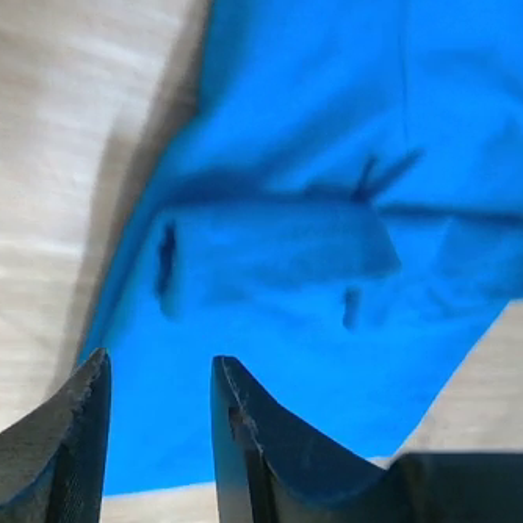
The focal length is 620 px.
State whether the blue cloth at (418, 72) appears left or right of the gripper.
right
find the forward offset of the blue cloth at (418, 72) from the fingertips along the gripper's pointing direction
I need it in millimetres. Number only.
98
